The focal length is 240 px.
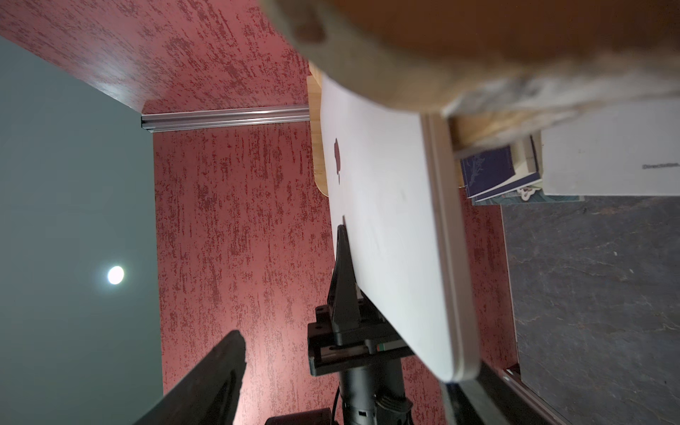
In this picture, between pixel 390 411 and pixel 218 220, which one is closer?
pixel 390 411

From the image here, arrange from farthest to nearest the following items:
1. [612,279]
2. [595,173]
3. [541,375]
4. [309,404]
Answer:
[309,404]
[541,375]
[612,279]
[595,173]

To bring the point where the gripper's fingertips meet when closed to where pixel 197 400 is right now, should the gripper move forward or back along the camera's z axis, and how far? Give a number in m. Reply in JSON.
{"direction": "back", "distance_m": 0.030}

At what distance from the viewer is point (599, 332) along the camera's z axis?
42.0 cm

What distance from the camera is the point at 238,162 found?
68.7 centimetres

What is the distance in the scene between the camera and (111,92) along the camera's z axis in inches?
21.13

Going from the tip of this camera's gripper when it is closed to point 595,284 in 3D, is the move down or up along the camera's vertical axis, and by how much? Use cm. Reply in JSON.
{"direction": "down", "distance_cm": 7.5}

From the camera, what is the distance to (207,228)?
0.672m

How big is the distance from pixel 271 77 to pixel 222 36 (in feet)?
0.476

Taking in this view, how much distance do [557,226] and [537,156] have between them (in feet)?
1.182

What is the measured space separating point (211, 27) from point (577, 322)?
0.822 m

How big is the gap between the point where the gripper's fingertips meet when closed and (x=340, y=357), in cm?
10.8

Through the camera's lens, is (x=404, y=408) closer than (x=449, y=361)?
No

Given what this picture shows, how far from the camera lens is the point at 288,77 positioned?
0.546m

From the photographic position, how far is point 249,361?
2.161 feet

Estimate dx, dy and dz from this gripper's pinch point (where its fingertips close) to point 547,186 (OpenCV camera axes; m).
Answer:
(0.199, -0.070, 0.129)

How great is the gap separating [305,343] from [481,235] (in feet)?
1.908

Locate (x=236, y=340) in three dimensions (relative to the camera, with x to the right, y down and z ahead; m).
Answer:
(-0.037, 0.046, 0.089)

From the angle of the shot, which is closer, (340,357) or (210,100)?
(340,357)

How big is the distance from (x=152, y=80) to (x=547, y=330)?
992mm

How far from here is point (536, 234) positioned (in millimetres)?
532

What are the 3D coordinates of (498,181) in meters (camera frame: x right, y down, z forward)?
(0.208, -0.033, 0.303)

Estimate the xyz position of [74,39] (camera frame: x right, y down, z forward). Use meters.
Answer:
(-0.418, -0.252, 0.378)

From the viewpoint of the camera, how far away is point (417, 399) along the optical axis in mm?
662

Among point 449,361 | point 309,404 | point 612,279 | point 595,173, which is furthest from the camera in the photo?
point 309,404

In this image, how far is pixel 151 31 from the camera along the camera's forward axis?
375mm

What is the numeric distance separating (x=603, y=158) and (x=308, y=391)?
0.750 metres
